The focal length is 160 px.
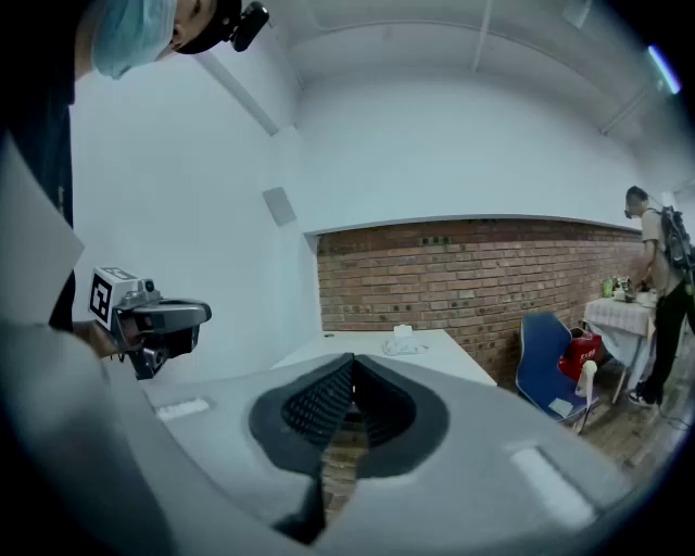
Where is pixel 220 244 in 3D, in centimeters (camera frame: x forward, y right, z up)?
(56.0, -53.2, 12.8)

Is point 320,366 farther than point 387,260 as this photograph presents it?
No

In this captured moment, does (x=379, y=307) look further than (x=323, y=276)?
No

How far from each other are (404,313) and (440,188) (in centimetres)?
79.1

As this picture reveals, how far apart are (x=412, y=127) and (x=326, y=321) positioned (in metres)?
1.484

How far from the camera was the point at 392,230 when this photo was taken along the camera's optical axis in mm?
1033

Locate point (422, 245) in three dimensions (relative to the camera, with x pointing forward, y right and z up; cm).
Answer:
(98.7, 45.4, 19.4)

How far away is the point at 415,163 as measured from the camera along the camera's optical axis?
85.3cm

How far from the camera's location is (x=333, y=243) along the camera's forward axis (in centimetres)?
112.2

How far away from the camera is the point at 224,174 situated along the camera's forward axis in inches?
21.85

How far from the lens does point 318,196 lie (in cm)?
98.1

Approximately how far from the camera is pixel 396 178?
879 mm

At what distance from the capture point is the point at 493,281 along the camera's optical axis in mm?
871

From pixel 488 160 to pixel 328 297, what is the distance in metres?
1.427

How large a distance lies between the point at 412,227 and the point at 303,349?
0.979 metres

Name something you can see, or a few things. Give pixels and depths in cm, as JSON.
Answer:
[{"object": "tabletop", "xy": [450, 359], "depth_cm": 57.0}]

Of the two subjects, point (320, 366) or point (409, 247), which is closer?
point (320, 366)

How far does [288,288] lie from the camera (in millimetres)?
910
